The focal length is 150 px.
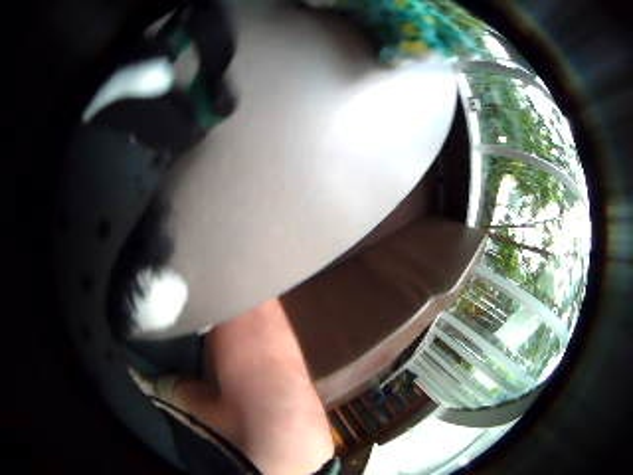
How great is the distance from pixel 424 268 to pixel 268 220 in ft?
2.51

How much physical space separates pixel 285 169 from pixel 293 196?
0.02m

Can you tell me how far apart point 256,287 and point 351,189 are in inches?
3.67

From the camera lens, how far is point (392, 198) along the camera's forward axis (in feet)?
0.40

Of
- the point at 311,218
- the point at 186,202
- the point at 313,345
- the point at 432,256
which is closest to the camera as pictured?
the point at 186,202

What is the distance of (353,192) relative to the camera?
0.10 metres

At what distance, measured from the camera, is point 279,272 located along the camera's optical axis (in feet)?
0.31

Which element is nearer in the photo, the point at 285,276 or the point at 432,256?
the point at 285,276

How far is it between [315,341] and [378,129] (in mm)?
567

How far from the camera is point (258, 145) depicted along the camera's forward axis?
0.07 m

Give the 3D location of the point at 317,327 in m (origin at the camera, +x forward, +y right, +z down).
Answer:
(0.477, -0.014, 0.357)

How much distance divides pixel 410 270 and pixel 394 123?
696 millimetres

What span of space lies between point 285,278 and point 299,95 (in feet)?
0.38

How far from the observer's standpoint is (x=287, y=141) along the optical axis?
0.241 feet

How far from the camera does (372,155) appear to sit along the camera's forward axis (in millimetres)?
99

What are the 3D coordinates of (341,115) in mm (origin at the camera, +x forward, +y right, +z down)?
(80, 13, -72)

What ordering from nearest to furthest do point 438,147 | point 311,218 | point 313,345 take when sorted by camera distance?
point 311,218, point 438,147, point 313,345

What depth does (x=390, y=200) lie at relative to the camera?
12.0 cm

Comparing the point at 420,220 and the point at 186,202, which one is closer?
the point at 186,202

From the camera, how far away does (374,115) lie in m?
0.09

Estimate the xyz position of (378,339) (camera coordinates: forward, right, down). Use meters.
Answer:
(0.394, 0.187, 0.361)

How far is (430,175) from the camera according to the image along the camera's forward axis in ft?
3.08
